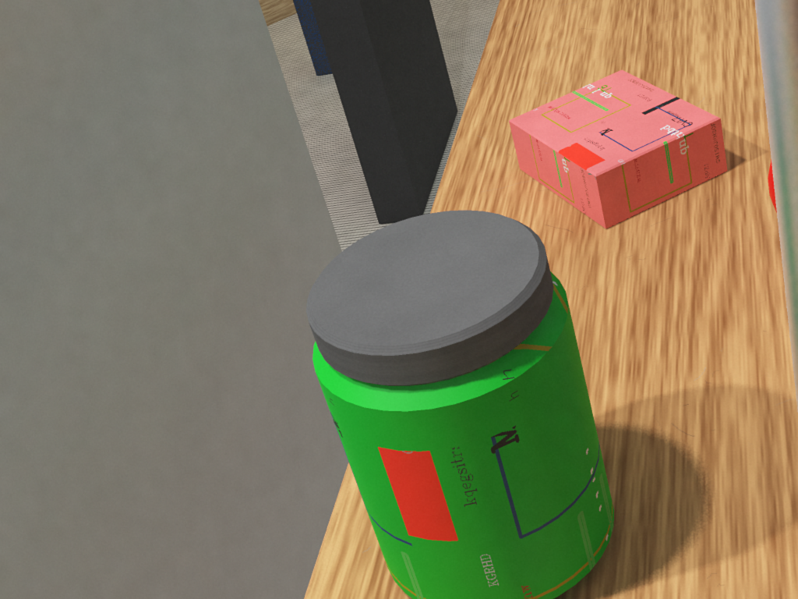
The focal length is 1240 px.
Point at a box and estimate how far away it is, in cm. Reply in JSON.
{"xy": [619, 147], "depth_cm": 59.1}
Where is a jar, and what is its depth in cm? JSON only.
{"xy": [463, 407], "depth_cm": 35.8}
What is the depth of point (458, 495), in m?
0.376
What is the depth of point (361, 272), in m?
0.390
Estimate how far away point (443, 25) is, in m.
3.383
